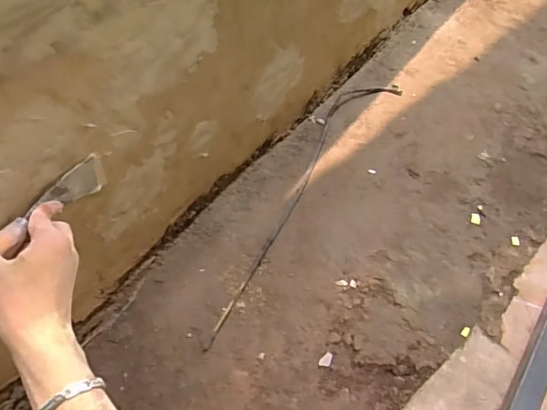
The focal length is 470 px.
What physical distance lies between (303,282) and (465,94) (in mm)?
576

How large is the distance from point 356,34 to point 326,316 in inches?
22.25

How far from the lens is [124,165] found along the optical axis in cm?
54.9

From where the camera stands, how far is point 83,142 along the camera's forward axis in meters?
0.48

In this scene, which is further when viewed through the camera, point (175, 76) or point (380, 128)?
point (380, 128)

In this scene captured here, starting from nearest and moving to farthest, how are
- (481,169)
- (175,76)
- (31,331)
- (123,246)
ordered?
(31,331)
(175,76)
(123,246)
(481,169)

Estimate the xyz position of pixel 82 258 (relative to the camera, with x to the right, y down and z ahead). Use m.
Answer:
(-0.233, 0.065, 0.580)

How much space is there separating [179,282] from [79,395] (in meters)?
0.37

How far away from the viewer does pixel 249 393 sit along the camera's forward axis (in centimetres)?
62.2

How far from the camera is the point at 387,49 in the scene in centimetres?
106.5

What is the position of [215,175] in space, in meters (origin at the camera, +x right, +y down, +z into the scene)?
(-0.093, -0.047, 0.755)

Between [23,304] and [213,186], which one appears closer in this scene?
[23,304]

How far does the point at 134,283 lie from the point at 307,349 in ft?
0.90

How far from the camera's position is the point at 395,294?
2.306ft

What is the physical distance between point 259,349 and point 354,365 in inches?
5.27

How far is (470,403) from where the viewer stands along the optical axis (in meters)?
0.61

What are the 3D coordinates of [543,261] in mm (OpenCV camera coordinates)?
(440, 92, 740)

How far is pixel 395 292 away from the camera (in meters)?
0.70

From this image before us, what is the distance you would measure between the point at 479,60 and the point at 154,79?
2.726ft

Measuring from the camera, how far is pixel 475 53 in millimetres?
1066

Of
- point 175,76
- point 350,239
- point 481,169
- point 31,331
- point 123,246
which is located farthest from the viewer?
point 481,169

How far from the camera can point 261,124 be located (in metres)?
0.79

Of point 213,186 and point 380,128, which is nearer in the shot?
point 213,186
